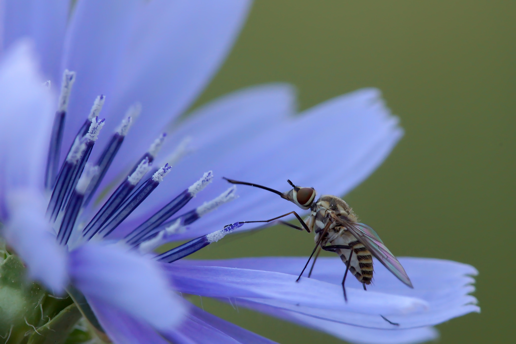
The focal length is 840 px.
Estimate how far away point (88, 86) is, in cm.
4.4
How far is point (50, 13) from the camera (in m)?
0.041
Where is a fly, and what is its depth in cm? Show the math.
Location: (337, 233)
Edge pixels: (224, 178), (411, 286)
Size in the image = √((411 − 224)² + (286 − 178)²) = 216 px
Actual size ≈ 1.1 cm
Distance from the camera = focal length × actual size ÷ size in the image = 840 × 1.1 ÷ 216 = 4.3 cm
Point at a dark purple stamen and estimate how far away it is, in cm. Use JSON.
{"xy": [194, 245], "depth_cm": 4.0}
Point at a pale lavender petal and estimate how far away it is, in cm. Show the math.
Location: (421, 272)
Edge pixels: (179, 261), (475, 298)
Size in the image = √((475 − 179)² + (298 − 261)²) = 298 px
Actual size ≈ 1.5 cm
Distance from the camera = focal length × actual size ÷ size in the image = 840 × 1.5 ÷ 298 = 4.2 cm
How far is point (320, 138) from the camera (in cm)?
4.9
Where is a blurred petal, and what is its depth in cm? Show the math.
Location: (293, 157)
Edge pixels: (142, 204), (396, 119)
Size in the image = √((396 − 142)² + (204 − 119)²) = 268 px
Actual size ≈ 1.5 cm
Distance from the camera = focal length × actual size ÷ size in the image = 840 × 1.5 ÷ 268 = 4.7 cm
